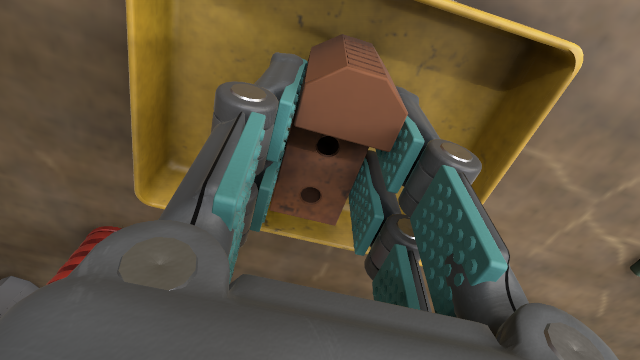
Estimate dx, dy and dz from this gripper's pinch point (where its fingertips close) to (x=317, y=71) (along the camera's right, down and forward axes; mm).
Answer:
(-4, -20, -30)

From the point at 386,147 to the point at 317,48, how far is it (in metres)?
0.048

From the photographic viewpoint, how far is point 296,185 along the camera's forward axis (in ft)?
0.472

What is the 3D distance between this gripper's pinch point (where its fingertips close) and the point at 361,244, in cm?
3.8

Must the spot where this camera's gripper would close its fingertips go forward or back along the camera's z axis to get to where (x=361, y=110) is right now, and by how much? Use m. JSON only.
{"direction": "back", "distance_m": 0.030}

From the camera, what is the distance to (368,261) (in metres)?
0.116

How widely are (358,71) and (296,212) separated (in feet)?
0.257

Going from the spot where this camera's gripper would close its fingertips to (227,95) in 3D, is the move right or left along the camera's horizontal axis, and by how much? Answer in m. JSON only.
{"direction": "left", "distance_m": 0.026}

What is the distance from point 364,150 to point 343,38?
4.3 cm

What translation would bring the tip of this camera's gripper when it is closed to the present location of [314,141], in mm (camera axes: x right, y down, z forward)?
(-6, -3, 3)

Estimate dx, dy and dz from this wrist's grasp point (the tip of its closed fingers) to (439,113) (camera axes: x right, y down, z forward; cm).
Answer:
(5.6, -2.1, 3.6)

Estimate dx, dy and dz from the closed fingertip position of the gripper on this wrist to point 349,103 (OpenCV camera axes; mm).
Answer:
(5, -10, -31)

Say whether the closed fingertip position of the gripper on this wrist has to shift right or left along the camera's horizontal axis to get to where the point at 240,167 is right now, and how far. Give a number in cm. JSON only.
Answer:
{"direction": "left", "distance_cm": 1.8}

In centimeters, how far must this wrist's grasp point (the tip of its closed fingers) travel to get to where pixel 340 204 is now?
3.2

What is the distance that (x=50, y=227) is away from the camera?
0.220 metres

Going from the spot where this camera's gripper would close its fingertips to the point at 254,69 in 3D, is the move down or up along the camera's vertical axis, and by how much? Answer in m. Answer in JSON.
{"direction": "up", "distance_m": 0.039}

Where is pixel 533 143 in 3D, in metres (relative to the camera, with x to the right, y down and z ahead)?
(0.113, -0.019, 0.176)

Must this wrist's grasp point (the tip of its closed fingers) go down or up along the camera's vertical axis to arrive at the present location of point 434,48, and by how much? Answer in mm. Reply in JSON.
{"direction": "up", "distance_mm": 46}

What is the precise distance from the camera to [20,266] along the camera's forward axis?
0.242 m

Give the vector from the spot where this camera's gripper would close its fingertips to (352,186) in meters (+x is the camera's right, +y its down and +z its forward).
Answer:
(0.011, 0.015, 0.019)
